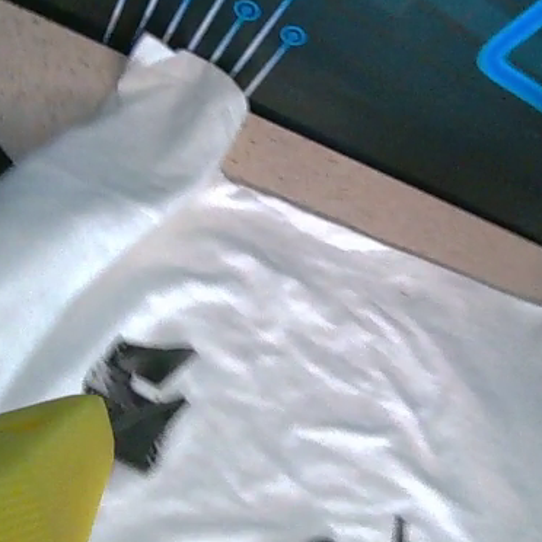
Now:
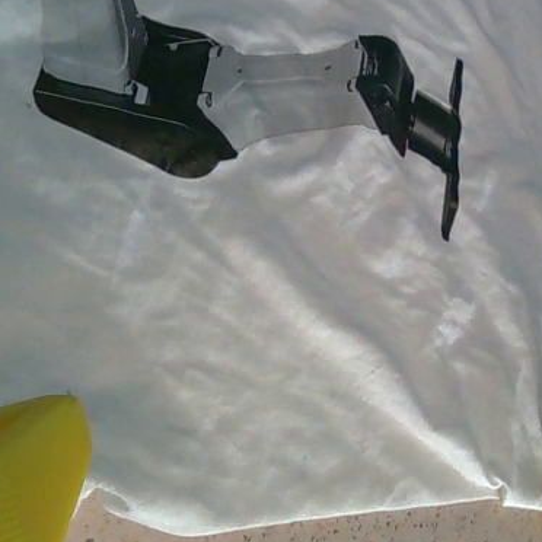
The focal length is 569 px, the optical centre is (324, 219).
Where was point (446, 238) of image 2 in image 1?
out of view
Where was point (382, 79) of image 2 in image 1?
out of view
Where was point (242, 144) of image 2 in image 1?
out of view
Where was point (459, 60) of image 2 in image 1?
[401, 521]
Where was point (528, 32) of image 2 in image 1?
[478, 449]
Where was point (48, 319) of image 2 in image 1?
out of view
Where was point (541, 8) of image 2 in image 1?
[491, 414]
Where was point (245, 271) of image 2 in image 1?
out of view
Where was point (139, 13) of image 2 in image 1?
out of view
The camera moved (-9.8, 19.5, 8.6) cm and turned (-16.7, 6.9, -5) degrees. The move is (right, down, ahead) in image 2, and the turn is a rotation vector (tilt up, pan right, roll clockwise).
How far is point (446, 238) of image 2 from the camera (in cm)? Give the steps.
Match in image 1: out of view, so can't triangulate
Estimated depth: about 33.9 cm
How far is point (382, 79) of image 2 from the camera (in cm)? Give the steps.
Match in image 1: out of view, so can't triangulate
Estimated depth: about 31.6 cm
